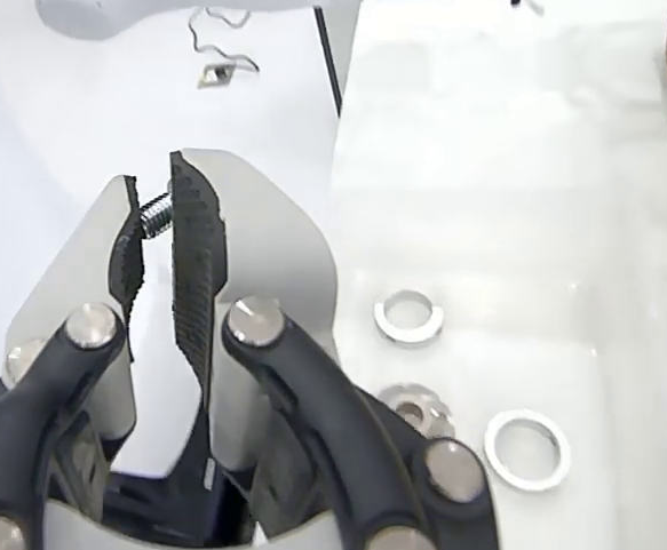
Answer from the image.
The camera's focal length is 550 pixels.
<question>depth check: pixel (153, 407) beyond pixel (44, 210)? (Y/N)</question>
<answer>Y</answer>
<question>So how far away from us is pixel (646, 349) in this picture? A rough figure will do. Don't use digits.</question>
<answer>forty-two centimetres</answer>
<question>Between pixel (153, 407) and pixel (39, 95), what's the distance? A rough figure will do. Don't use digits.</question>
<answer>one hundred ninety-four centimetres</answer>
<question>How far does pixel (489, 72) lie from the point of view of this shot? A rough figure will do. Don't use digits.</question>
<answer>fifty-eight centimetres</answer>
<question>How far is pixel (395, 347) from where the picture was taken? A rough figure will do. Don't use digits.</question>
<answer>forty-five centimetres</answer>
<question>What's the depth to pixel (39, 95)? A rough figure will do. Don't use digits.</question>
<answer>one hundred eighty-eight centimetres</answer>
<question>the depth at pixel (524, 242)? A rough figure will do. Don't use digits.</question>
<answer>forty-eight centimetres</answer>
